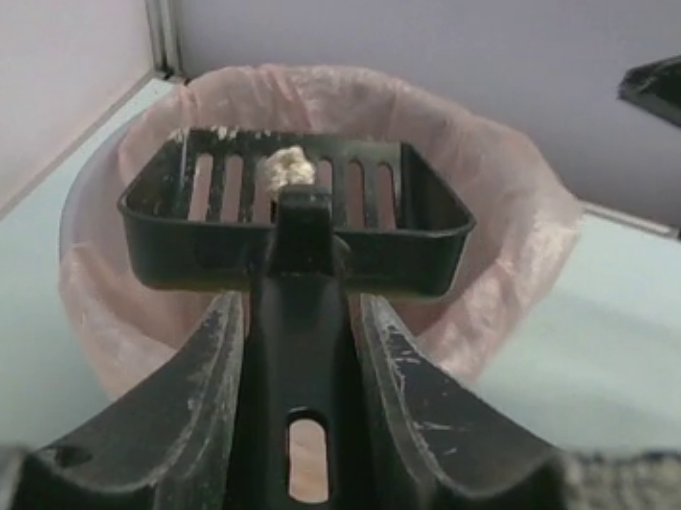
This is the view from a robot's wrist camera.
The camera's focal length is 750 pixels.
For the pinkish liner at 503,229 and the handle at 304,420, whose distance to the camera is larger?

The pinkish liner.

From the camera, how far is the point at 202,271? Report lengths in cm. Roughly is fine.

Maybe 20 centimeters.

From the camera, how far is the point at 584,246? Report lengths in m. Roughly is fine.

About 0.77 meters from the camera.

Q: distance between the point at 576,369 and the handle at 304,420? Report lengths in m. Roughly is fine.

That's roughly 0.59 meters.

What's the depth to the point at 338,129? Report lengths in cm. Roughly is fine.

It's about 48 centimeters away.

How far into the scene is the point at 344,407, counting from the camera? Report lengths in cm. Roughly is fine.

12 centimeters.

